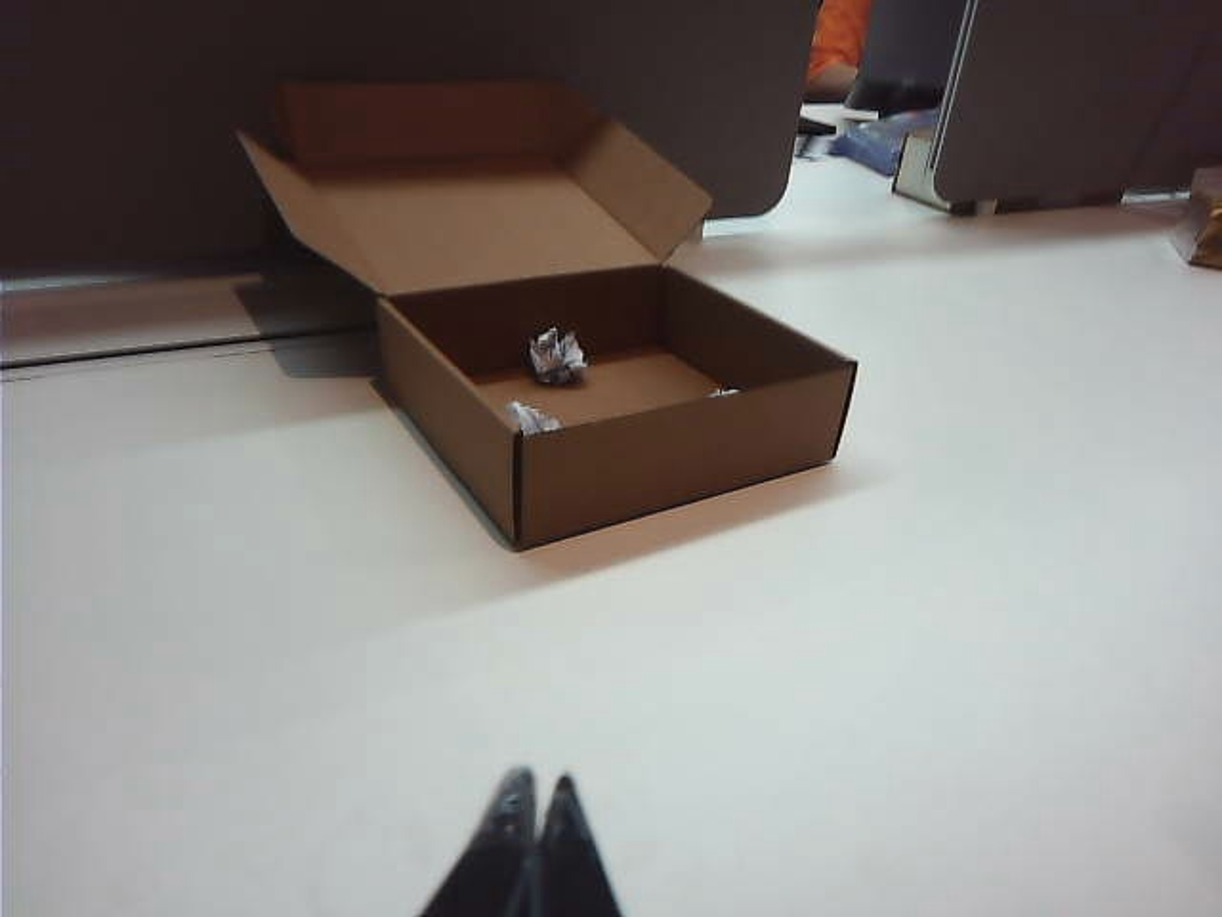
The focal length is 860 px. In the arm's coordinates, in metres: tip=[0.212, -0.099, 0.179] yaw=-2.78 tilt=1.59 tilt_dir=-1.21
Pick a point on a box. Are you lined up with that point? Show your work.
Box: at (631, 428)
Spot straight below the gripper: below the image
Offset right in the image ≈ 0.012 m
Offset up in the image ≈ 0.300 m
Image right, in the arm's axes = (cos(yaw), sin(yaw)) = (cos(-2.78), sin(-2.78)) = (-0.935, -0.354)
Image up, in the arm's axes = (-sin(yaw), cos(yaw)) = (0.354, -0.935)
Move = offset right × image right + offset up × image up = 0.012 × (-0.935, -0.354) + 0.300 × (0.354, -0.935) = (0.095, -0.285) m
New position = tip + move = (0.212, -0.099) + (0.095, -0.285) = (0.307, -0.384) m
Length of the move = √(0.095² + (-0.285)²) = 0.300 m
Lined up (within 0.02 m)? 0.300 ≥ 0.02, so no
